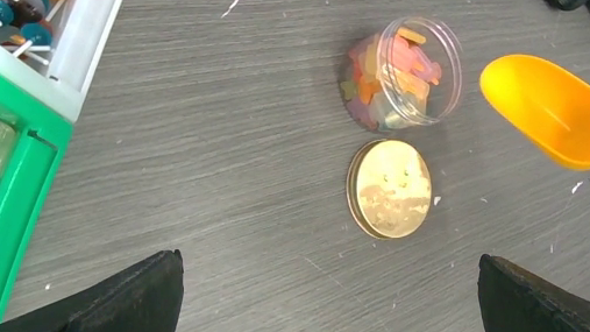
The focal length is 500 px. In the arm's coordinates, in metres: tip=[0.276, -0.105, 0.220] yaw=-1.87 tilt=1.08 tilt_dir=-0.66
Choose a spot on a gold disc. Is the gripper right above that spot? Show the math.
Gold disc: at (390, 190)
Going straight down, the gripper lands at: (153, 255)
Error right in the image ≈ 0.185 m
Error up in the image ≈ 0.051 m
Image right, in the arm's axes = (cos(yaw), sin(yaw)) = (cos(-1.87), sin(-1.87)) = (-0.295, -0.956)
Image up, in the arm's axes = (-sin(yaw), cos(yaw)) = (0.956, -0.295)
Move = error right × image right + error up × image up = 0.185 × (-0.295, -0.956) + 0.051 × (0.956, -0.295) = (-0.006, -0.192) m
Goal = tip + move = (0.276, -0.105) + (-0.006, -0.192) = (0.270, -0.297) m
Length of the move = √((-0.006)² + (-0.192)²) = 0.192 m
Lined up (within 0.02 m)? 0.192 ≥ 0.02, so no
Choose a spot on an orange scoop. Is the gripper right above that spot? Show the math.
Orange scoop: at (571, 120)
Going straight down, the gripper lands at: (153, 255)
Error right in the image ≈ 0.278 m
Error up in the image ≈ 0.100 m
Image right, in the arm's axes = (cos(yaw), sin(yaw)) = (cos(-1.87), sin(-1.87)) = (-0.295, -0.956)
Image up, in the arm's axes = (-sin(yaw), cos(yaw)) = (0.956, -0.295)
Move = error right × image right + error up × image up = 0.278 × (-0.295, -0.956) + 0.100 × (0.956, -0.295) = (0.014, -0.295) m
Goal = tip + move = (0.276, -0.105) + (0.014, -0.295) = (0.290, -0.400) m
Length of the move = √(0.014² + (-0.295)²) = 0.295 m
Lined up (within 0.02 m)? 0.295 ≥ 0.02, so no
